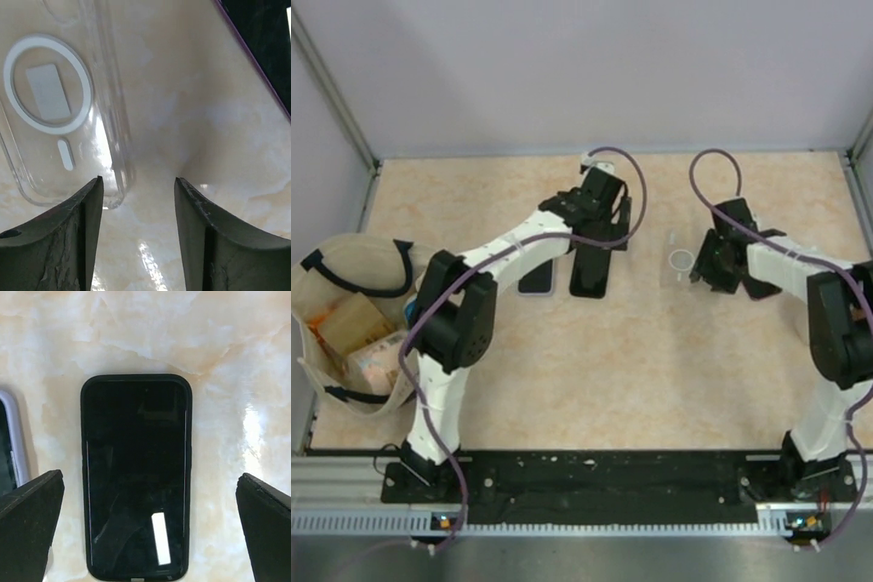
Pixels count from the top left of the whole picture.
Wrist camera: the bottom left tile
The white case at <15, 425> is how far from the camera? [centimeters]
21.0
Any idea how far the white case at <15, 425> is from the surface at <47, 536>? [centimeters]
10.8
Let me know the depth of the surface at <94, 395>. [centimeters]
21.0
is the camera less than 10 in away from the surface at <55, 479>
yep
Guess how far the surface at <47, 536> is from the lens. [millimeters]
128
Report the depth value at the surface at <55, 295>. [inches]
8.1
